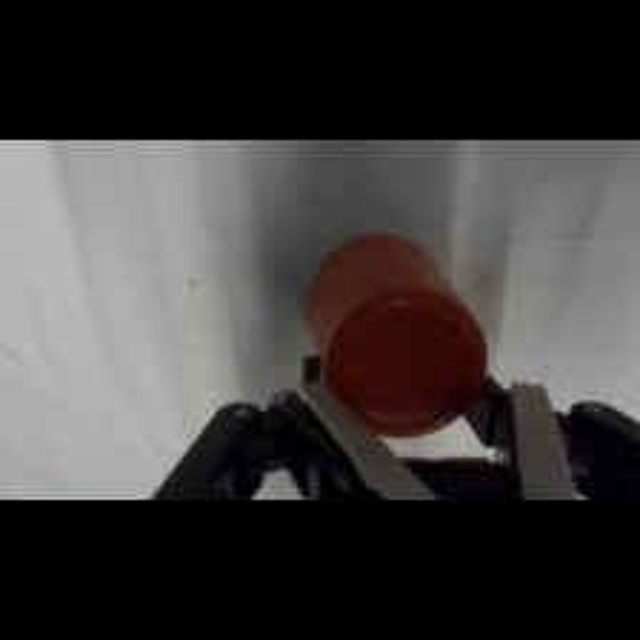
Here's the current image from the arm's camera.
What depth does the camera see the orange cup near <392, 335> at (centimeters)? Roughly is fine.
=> 11 cm
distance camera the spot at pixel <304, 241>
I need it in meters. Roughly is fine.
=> 0.18 m
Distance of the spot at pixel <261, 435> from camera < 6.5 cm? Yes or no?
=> no
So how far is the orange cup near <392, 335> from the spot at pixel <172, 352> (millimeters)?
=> 143 mm
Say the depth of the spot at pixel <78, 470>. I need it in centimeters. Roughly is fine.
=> 23 cm
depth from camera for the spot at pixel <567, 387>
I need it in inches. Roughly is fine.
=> 8 in
